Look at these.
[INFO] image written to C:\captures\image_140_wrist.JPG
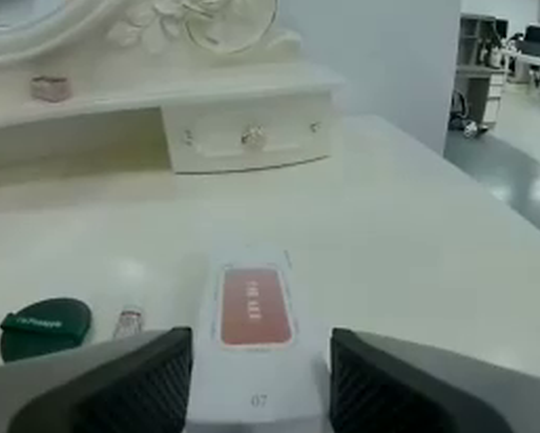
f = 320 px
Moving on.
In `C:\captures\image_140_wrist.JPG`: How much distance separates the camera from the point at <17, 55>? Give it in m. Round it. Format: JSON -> {"value_m": 0.30}
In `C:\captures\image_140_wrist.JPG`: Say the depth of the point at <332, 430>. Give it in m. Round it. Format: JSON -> {"value_m": 0.10}
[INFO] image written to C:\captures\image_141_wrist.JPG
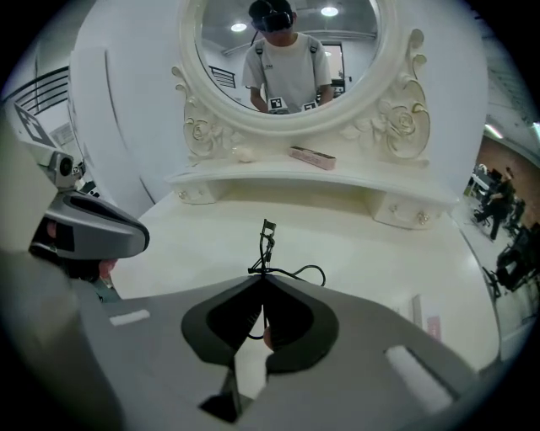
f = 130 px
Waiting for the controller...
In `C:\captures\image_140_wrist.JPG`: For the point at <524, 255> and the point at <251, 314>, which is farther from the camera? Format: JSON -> {"value": "point at <524, 255>"}
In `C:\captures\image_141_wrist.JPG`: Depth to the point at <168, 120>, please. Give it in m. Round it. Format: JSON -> {"value_m": 0.36}
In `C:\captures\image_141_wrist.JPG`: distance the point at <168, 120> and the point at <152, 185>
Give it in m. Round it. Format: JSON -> {"value_m": 0.52}
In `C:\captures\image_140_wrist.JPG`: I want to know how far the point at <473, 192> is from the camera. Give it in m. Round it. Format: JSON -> {"value_m": 0.26}
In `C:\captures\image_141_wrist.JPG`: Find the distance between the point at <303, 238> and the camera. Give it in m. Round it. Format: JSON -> {"value_m": 0.21}
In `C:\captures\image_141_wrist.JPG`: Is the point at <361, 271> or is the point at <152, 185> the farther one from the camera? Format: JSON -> {"value": "point at <152, 185>"}
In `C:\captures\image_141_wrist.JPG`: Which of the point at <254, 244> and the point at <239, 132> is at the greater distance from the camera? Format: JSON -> {"value": "point at <239, 132>"}
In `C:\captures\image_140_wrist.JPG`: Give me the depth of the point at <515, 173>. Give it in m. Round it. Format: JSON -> {"value_m": 2.10}
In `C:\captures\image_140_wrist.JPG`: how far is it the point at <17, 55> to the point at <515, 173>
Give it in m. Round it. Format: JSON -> {"value_m": 2.88}
